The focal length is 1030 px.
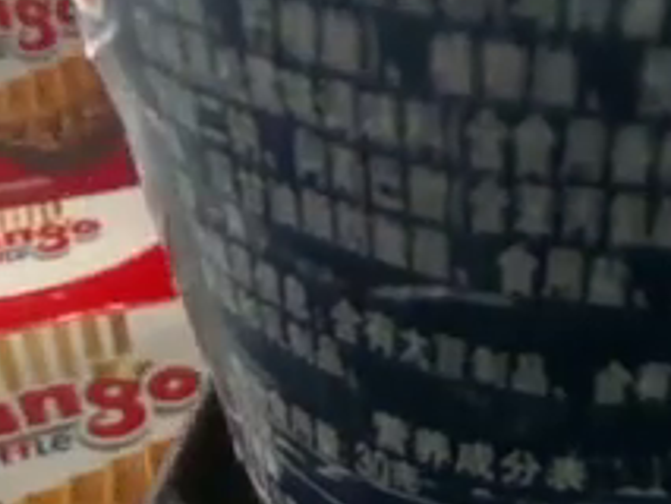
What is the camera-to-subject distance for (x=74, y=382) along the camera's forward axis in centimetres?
24.8

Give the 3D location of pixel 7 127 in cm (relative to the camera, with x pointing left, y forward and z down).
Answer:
(12.1, 39.6, -4.6)

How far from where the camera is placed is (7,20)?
0.374 metres

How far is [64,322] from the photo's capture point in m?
0.234

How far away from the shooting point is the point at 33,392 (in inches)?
9.62

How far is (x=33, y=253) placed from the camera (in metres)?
0.239

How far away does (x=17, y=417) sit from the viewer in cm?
24.7

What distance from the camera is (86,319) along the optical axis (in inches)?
9.27

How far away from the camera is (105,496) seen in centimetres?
27.5

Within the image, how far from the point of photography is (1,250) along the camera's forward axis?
23.9cm
